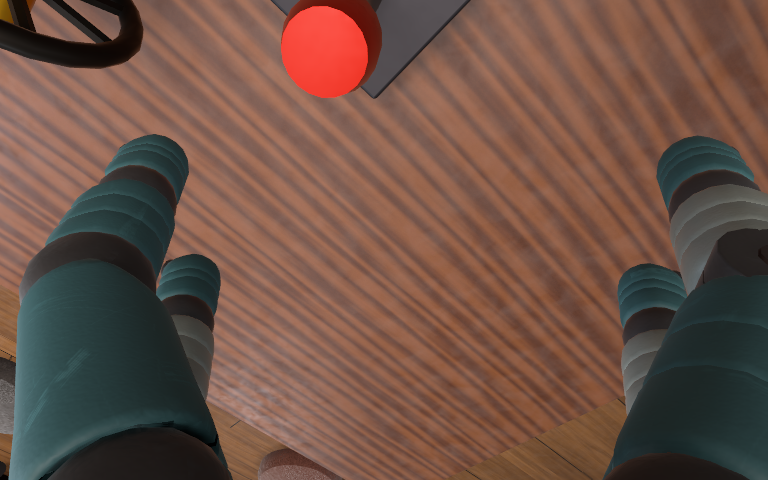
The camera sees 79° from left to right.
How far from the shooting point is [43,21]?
2.336ft

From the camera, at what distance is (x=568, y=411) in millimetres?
1136

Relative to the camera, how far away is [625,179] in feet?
2.597

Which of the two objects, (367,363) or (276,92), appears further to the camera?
(367,363)

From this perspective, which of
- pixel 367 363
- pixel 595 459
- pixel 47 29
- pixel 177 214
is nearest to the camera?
pixel 47 29

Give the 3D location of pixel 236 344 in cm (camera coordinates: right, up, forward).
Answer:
(-34.0, -24.1, 108.2)

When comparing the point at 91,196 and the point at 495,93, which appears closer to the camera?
the point at 91,196

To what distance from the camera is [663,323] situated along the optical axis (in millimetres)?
111

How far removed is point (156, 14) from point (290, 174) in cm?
30.8

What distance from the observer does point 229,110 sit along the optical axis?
2.528ft

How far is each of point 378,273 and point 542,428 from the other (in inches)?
24.56

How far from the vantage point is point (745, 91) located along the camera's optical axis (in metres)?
0.701

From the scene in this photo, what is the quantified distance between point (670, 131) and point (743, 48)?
138mm

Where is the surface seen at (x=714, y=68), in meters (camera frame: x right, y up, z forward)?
(0.482, 0.250, 0.686)

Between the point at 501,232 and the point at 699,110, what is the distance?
1.168 ft

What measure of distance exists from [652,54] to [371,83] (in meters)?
0.409

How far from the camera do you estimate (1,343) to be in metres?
2.349

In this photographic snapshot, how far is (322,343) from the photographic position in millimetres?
1061

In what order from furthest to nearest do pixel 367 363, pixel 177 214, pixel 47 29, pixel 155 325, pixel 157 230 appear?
pixel 367 363, pixel 177 214, pixel 47 29, pixel 157 230, pixel 155 325

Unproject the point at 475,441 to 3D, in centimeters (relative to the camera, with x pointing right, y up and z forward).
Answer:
(23.9, -52.6, 122.8)

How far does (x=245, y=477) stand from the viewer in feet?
9.523

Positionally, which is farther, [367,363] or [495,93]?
[367,363]
